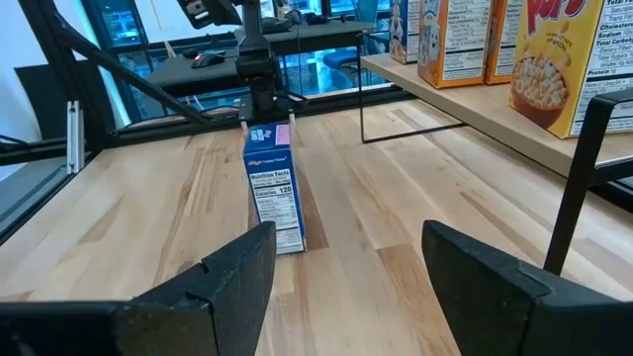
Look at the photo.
How far away along the pointing direction is the orange box at (453, 19) from the gripper fingertips in inches? Just the number.

7.8

How far apart sideways are the gripper tips and the orange box at (453, 19), and in what direction in inches?

3.8 to the right

Tell me the up/down offset of the orange box at (453, 19) relative to the end effector's line of sight in the wrist image. I need it in inches.

3.4 up

